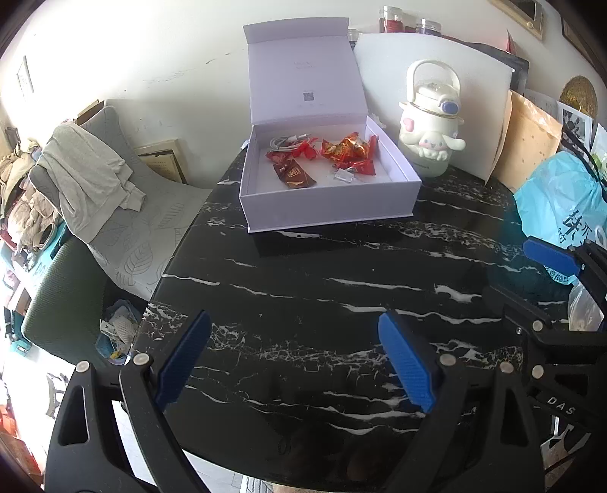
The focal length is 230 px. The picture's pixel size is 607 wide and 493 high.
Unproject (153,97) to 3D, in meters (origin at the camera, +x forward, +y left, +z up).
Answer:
(0.637, 0.543, 0.558)

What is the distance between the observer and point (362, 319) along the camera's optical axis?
8.48 inches

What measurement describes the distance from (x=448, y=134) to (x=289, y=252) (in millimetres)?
290

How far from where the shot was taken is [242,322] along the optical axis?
0.736 ft

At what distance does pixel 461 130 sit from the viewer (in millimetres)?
309

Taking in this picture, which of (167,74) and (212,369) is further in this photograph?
(167,74)

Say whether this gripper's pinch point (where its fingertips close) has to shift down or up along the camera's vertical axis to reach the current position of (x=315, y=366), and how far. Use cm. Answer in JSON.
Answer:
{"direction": "down", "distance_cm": 7.7}

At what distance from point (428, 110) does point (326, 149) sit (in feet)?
0.601

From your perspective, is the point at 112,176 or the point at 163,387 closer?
the point at 163,387

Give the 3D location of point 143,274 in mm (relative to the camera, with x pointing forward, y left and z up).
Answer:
(613, 474, -98)

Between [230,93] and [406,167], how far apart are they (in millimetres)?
618

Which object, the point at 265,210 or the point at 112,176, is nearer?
the point at 265,210

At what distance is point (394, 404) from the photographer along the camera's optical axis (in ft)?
0.519

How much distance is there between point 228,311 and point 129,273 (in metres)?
0.599

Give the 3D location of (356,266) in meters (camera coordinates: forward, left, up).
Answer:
(0.254, -0.068, -0.026)

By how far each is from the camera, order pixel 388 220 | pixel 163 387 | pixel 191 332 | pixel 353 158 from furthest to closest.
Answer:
pixel 353 158 > pixel 388 220 > pixel 191 332 > pixel 163 387

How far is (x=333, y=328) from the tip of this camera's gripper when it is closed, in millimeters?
102

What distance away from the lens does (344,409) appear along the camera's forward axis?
6.40 inches

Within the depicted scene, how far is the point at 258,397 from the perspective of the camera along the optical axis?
17.6cm

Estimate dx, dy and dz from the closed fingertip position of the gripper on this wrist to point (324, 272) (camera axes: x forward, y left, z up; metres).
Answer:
(0.123, -0.032, 0.003)

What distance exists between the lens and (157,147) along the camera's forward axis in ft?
2.668

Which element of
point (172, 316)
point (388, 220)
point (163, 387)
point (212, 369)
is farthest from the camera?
point (388, 220)

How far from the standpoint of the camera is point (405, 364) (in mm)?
73

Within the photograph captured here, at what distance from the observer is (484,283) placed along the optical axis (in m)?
0.216

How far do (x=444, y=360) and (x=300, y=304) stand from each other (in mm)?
177

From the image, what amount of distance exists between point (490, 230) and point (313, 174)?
30.0cm

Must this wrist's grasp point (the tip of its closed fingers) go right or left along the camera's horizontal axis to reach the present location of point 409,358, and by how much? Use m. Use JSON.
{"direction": "right", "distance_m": 0.042}
